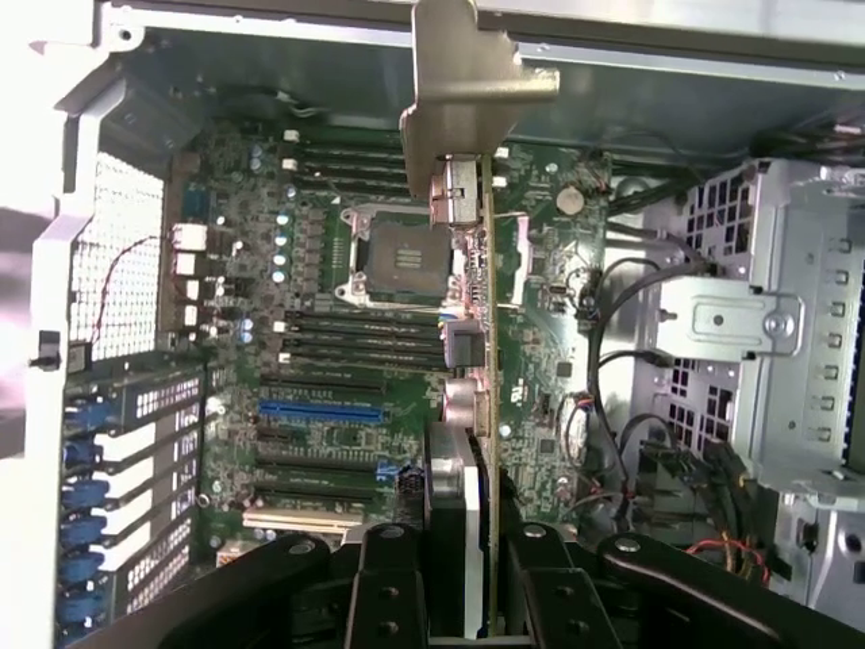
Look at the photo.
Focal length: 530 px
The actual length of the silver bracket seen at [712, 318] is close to 0.086m.
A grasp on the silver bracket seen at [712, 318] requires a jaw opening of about 0.049m.
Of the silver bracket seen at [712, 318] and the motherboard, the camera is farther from the motherboard.
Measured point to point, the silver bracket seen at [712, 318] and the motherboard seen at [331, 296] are 0.251m apart.
